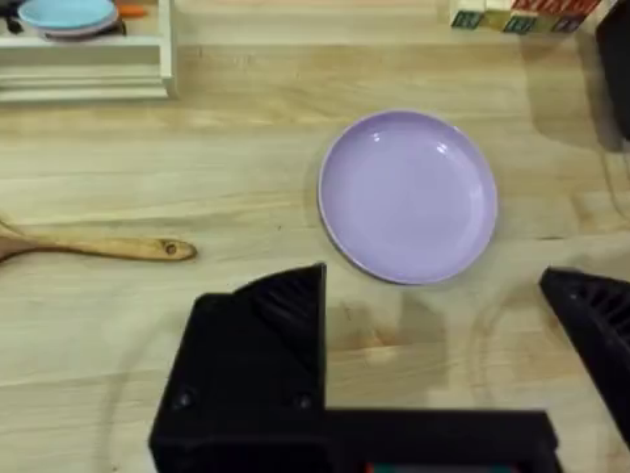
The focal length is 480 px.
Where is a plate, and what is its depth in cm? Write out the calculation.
Pixel: (408, 195)
Edge pixels: (318, 197), (496, 197)
Size in pixels = 496 - 318 = 178 px
Physical size ~ 17.7 cm
Distance = focal length * physical size / size in pixels = 480 * 17.7 / 178 = 47.7 cm
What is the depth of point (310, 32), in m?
0.516
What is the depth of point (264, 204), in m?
0.462
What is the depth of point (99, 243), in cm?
42.3
